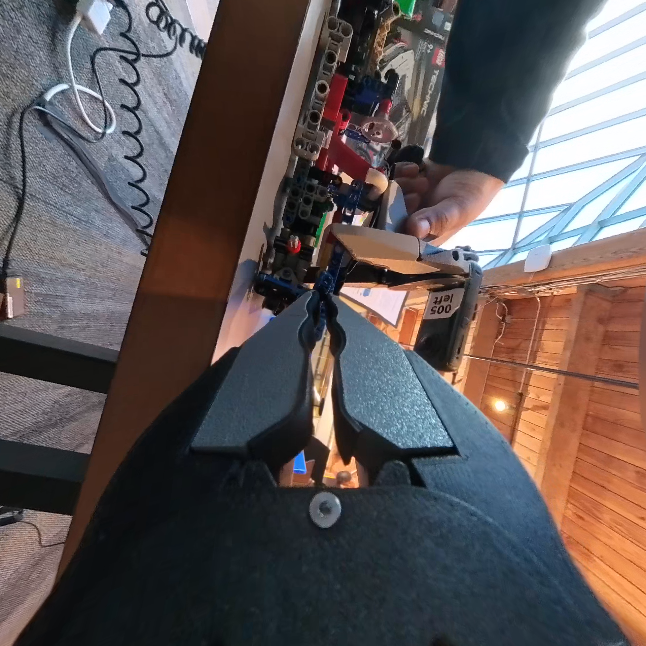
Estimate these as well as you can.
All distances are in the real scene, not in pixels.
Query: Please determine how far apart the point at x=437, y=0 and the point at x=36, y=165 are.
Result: Roughly 672.4cm.
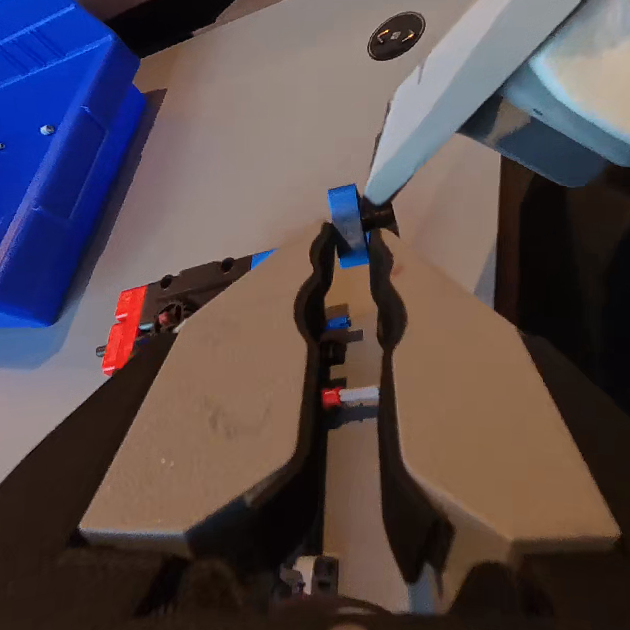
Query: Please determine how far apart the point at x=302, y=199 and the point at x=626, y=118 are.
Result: Roughly 17.9cm.
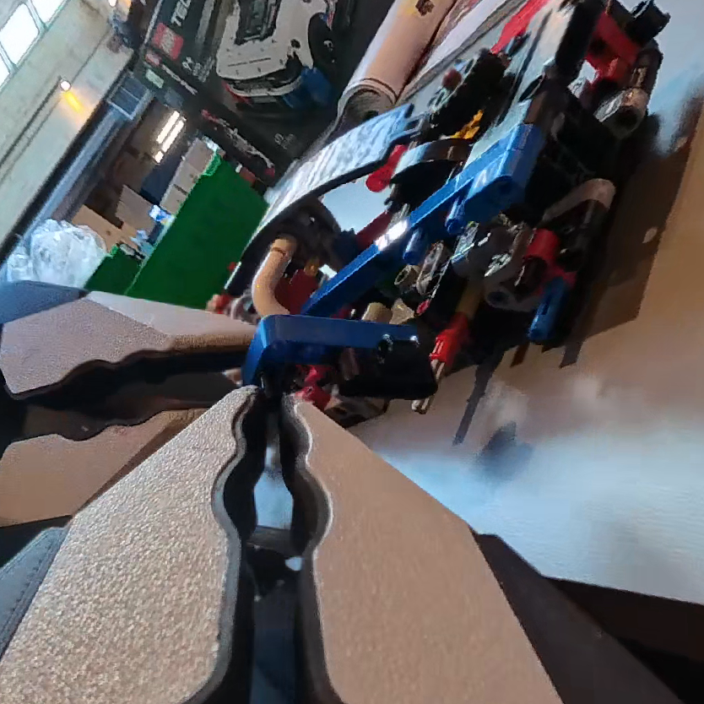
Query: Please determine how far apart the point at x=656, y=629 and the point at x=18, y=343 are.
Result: Roughly 18.1cm.
